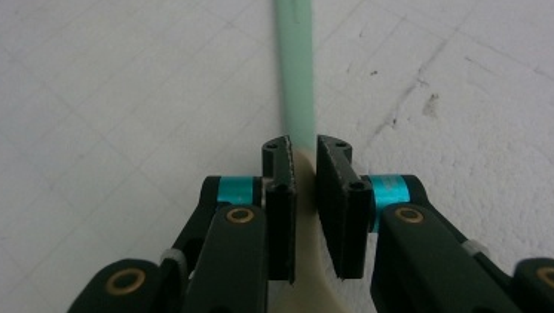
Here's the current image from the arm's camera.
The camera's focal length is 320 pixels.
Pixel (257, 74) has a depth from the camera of 0.130 m.
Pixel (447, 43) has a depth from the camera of 0.134 m.
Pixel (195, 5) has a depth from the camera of 0.145 m.
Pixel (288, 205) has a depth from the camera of 0.072 m.
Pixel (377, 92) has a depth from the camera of 0.126 m.
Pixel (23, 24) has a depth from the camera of 0.143 m.
